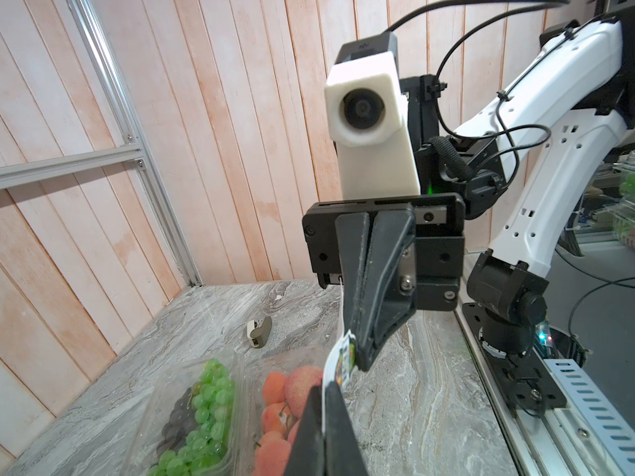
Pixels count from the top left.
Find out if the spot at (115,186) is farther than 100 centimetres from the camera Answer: no
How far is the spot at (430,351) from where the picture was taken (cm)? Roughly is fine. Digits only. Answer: 43
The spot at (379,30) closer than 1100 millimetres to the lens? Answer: yes
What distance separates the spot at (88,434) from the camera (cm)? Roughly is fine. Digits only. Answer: 43
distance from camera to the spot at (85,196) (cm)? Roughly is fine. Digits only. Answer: 59
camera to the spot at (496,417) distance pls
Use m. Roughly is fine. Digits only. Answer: 0.34
